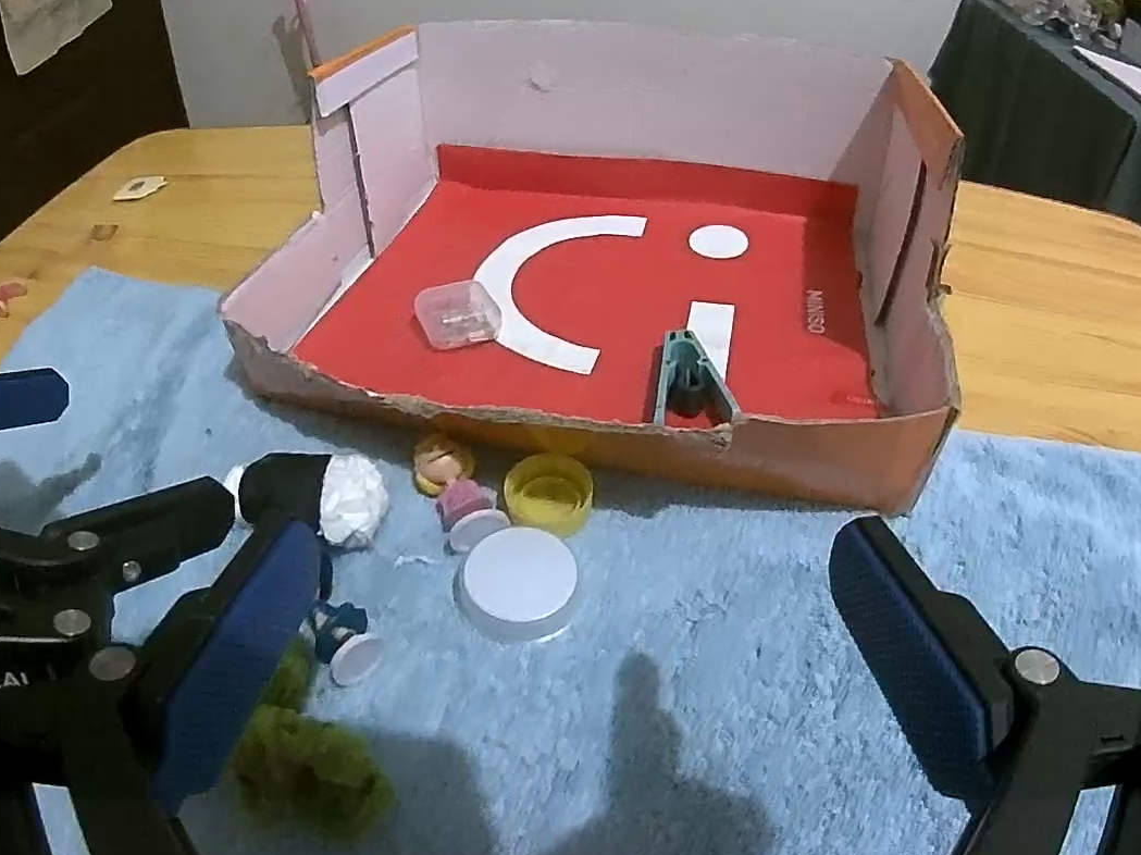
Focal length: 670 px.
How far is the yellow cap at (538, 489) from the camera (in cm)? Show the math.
Real size ≈ 3.2 cm
Edge pixels: (505, 479), (592, 505)
Size in pixels = √((592 − 505)² + (505 − 479)²) = 91 px
Depth = focal length × real size ÷ size in pixels = 670 × 3.2 ÷ 91 = 23.6 cm
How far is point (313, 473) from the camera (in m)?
0.22
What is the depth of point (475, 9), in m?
1.25
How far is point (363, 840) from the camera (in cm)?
13.9
